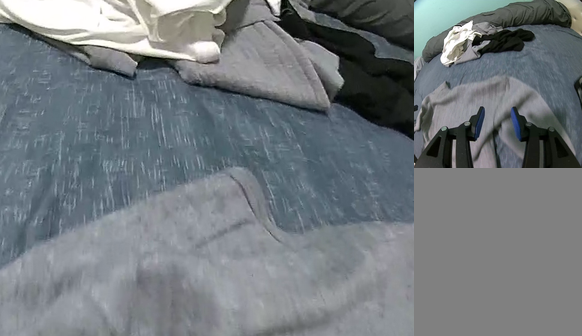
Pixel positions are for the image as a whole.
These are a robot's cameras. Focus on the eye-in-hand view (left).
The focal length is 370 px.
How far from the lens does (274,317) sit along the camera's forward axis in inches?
7.94

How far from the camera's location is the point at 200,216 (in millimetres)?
252

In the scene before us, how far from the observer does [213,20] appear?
16.40 inches

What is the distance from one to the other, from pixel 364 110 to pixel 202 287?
1.322 feet

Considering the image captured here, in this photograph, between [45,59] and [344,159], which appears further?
[344,159]

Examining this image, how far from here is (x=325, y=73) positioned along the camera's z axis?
43.4cm

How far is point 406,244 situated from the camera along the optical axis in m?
0.288

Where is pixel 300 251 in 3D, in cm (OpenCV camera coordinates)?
(6.9, 5.8, 25.9)

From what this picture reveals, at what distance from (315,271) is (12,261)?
0.652 feet

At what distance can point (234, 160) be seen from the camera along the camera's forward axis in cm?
33.0

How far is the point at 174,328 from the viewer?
17.6 cm

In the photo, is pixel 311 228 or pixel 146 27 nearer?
pixel 311 228

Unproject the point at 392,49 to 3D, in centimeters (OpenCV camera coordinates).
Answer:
(43.1, -30.7, 77.3)

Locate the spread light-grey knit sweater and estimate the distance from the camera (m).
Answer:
[303, 322], 0.222 m

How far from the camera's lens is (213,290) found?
0.187 m

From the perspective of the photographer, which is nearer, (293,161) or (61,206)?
(61,206)

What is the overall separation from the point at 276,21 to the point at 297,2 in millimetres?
235

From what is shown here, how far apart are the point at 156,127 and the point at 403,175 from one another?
320mm
